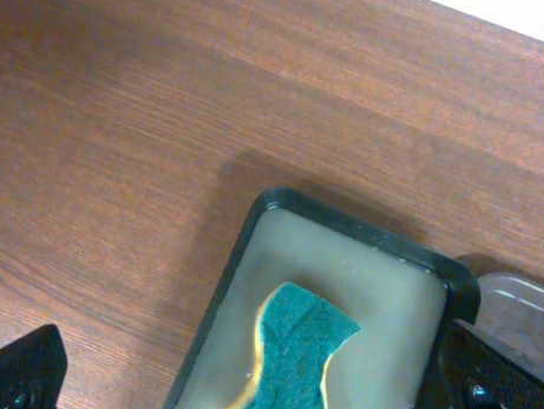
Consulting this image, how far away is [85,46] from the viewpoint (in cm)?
36.6

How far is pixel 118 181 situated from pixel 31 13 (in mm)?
202

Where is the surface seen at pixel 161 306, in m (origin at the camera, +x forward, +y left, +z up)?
(0.308, 0.091, -0.083)

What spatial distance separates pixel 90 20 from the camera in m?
0.374

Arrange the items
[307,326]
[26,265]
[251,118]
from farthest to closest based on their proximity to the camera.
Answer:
1. [251,118]
2. [26,265]
3. [307,326]

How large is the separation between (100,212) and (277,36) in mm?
243

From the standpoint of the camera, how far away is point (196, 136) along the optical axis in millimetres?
352

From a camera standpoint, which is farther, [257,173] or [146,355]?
[257,173]

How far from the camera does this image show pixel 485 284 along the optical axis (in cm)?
33.6

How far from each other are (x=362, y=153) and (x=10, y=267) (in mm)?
323

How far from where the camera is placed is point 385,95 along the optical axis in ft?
1.257

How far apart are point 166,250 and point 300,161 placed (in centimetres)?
14.3

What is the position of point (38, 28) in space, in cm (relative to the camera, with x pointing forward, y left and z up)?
(36.6, 23.0, 17.3)

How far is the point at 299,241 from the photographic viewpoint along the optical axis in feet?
1.082

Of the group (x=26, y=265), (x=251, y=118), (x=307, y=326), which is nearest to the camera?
(x=307, y=326)

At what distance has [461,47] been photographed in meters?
0.407

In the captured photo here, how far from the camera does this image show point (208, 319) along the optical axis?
0.986 ft

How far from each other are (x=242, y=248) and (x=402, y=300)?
0.465 feet

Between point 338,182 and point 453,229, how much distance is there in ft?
0.369

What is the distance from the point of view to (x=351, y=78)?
1.262ft

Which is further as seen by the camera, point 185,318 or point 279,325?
point 185,318

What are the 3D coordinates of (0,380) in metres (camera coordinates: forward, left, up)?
(0.070, 0.052, -0.034)
